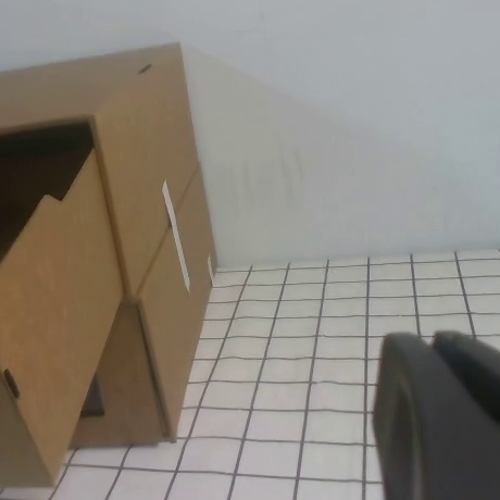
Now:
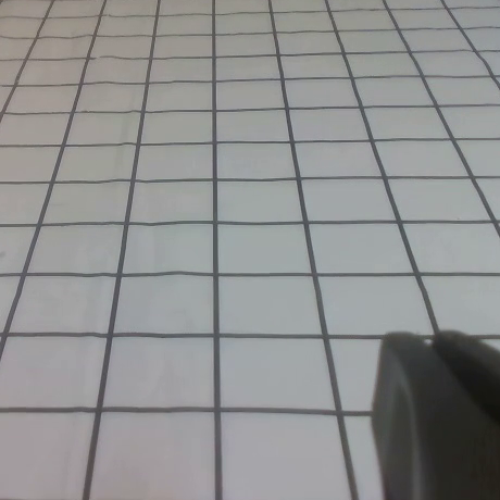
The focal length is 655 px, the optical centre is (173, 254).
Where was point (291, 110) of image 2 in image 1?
out of view
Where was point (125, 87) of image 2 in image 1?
[346, 416]
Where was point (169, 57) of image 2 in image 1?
hidden
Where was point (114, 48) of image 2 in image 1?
[332, 371]
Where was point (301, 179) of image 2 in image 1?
out of view
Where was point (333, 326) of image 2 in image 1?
out of view
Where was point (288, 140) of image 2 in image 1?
out of view
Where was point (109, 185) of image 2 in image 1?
out of view
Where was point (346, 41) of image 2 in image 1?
out of view
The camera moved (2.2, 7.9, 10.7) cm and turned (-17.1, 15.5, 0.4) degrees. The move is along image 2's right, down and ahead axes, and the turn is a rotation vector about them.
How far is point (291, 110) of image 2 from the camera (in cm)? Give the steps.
Match in image 1: out of view, so can't triangulate
Depth by eye ≈ 42.0 cm
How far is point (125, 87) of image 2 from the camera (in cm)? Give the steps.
Match in image 1: (346, 416)
Lens distortion: small
Corrected for the turn = (346, 416) rotated by (17.1, -15.5, -0.4) degrees = (162, 214)
Parallax in y = 214 - 87 = 127 px
Pixels from centre = 214 - 254 = -40 px
Depth = (focal length × move down - pixels from centre × move ahead) / parallax = (655 × 7.9 - (-40) × 10.7) / 127 = (5174.5 - (-428)) / 127 = 5602.5 / 127 = 44.1 cm
